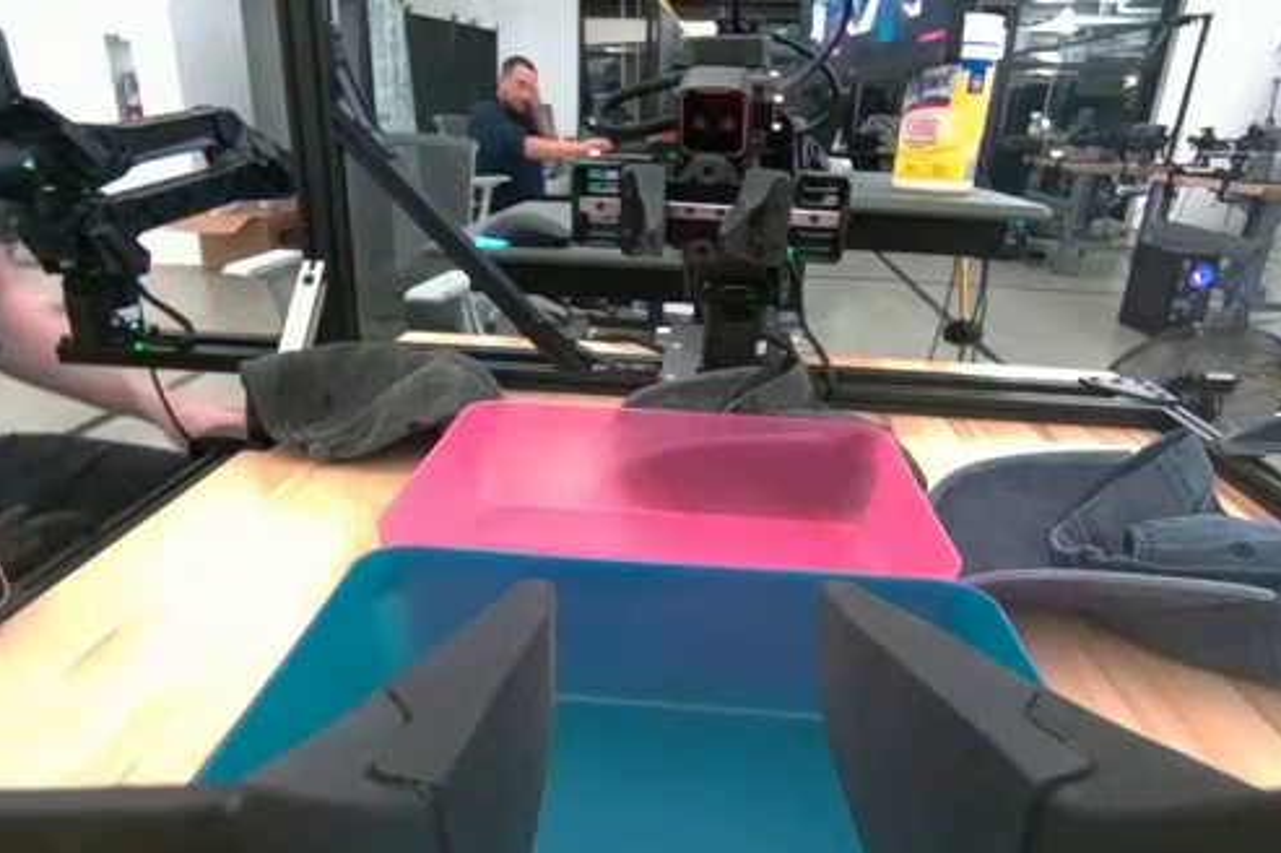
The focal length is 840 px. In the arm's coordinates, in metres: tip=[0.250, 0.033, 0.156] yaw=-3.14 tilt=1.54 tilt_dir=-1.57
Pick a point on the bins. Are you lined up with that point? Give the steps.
Bins: pixel (684, 690)
Spot straight below the gripper: below the picture
Gap right in the picture ≈ 0.026 m
Gap up in the picture ≈ 0.207 m
Picture right, in the arm's axes = (cos(yaw), sin(yaw)) = (cos(-3.14), sin(-3.14)) = (-1.000, -0.002)
Picture up, in the arm's axes = (-sin(yaw), cos(yaw)) = (0.002, -1.000)
Move = gap right * picture right + gap up * picture up = 0.026 * (-1.000, -0.002) + 0.207 * (0.002, -1.000) = (-0.026, -0.207) m
New position = tip + move = (0.250, 0.033) + (-0.026, -0.207) = (0.224, -0.174) m
Length of the move = sqrt((-0.026)^2 + (-0.207)^2) = 0.209 m
Lined up (within 0.02 m)? 0.209 >= 0.02, so no
